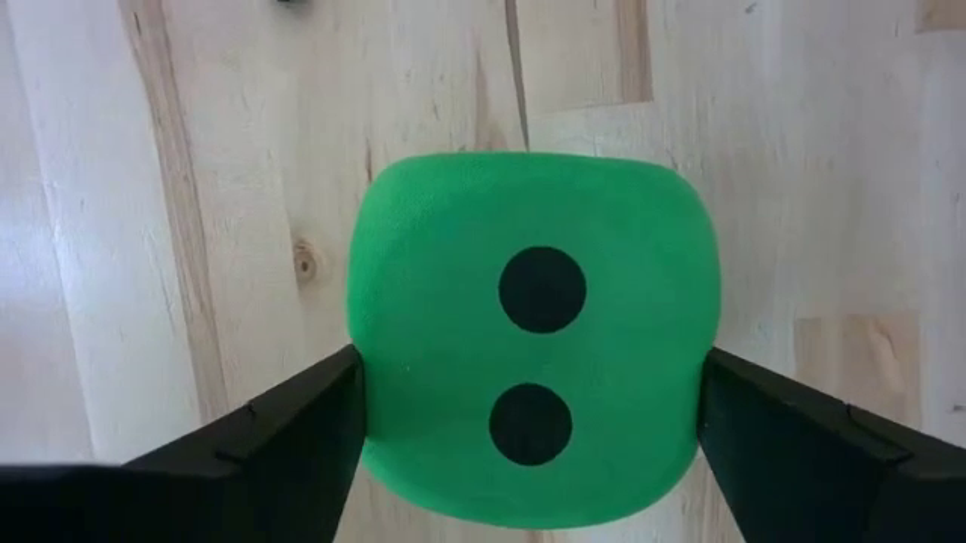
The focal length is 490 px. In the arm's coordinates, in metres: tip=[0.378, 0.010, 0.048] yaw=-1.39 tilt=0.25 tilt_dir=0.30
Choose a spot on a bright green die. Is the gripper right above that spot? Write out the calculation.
Bright green die: at (527, 332)
Spot straight below the gripper: (532, 360)
Error right in the image ≈ -0.002 m
Error up in the image ≈ 0.010 m
Image right, in the arm's axes = (cos(yaw), sin(yaw)) = (cos(-1.39), sin(-1.39)) = (0.180, -0.984)
Image up, in the arm's axes = (-sin(yaw), cos(yaw)) = (0.984, 0.180)
Move = error right · image right + error up · image up = -0.002 · (0.180, -0.984) + 0.010 · (0.984, 0.180) = (0.009, 0.004) m
New position = tip + move = (0.378, 0.010) + (0.009, 0.004) = (0.387, 0.014) m
Distance to move = √(0.009² + 0.004²) = 0.010 m
Lined up (within 0.02 m)? 0.010 < 0.02, so yes
